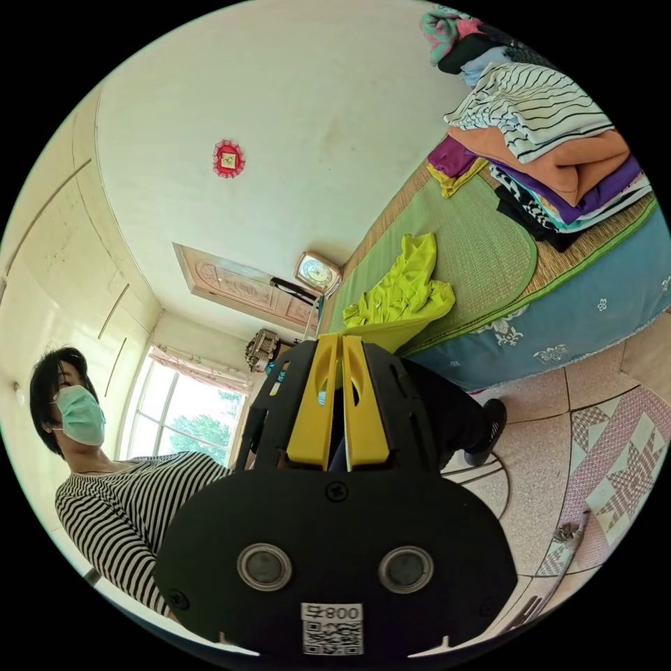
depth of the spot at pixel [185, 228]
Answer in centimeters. I'd estimate 152.2 centimeters.
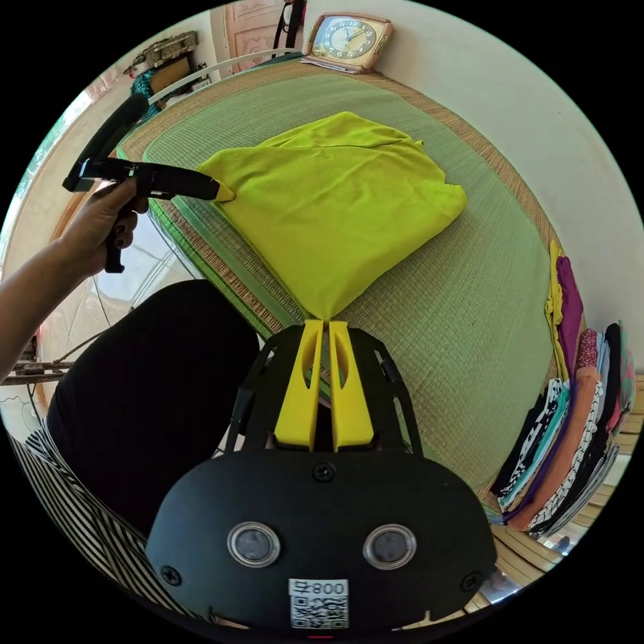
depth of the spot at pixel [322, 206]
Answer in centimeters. I'd estimate 23.2 centimeters.
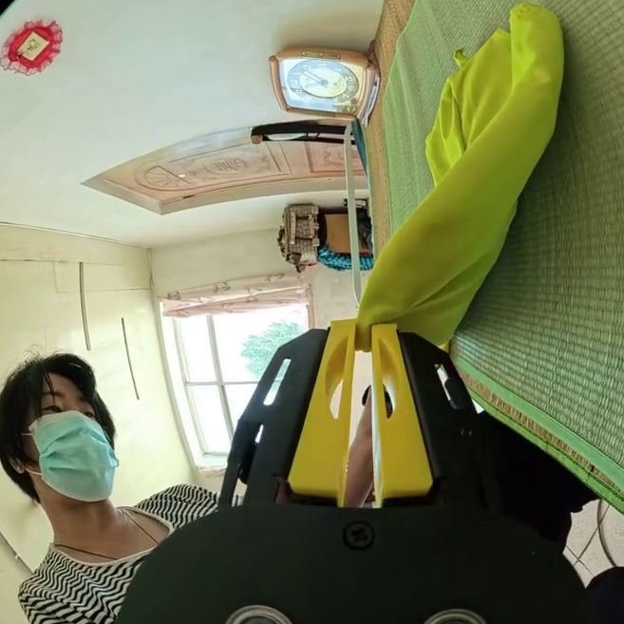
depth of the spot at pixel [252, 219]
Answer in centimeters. I'd estimate 329.5 centimeters.
